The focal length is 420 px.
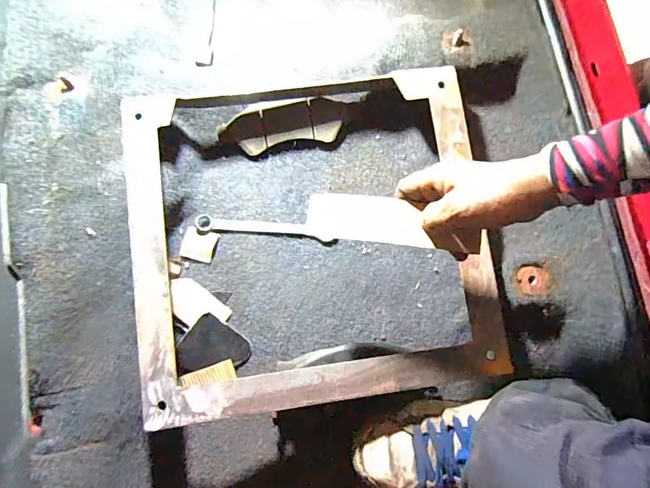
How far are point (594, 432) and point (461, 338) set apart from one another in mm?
277

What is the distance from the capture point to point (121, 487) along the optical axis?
45.5 cm

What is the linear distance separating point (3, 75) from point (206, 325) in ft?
1.125

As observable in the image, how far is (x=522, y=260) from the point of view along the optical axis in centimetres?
51.2

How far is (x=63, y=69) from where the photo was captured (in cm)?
48.3

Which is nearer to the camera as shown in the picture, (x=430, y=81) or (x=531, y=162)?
(x=531, y=162)

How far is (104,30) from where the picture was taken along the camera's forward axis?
511mm

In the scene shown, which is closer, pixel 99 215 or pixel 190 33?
pixel 99 215

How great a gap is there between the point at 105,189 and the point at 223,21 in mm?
300

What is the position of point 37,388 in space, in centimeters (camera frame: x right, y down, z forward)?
(-29.1, 14.7, 42.7)

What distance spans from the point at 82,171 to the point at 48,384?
0.229 meters

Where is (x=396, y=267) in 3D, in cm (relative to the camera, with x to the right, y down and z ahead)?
(9.2, 3.0, 54.3)

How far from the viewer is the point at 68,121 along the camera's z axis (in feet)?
1.557

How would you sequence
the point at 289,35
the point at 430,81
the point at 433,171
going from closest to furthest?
the point at 433,171, the point at 430,81, the point at 289,35

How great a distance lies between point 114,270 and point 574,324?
53.5 cm

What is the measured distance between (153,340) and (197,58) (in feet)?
1.254

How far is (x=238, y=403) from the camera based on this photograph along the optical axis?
17.39 inches

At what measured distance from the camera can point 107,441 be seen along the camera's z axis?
448 millimetres

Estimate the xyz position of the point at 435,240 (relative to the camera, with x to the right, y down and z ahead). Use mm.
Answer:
(105, -4, 402)

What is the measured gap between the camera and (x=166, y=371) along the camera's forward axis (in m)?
0.446

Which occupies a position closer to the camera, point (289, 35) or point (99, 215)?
point (99, 215)

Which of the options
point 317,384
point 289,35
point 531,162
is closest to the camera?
point 531,162

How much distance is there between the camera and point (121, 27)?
1.727 ft
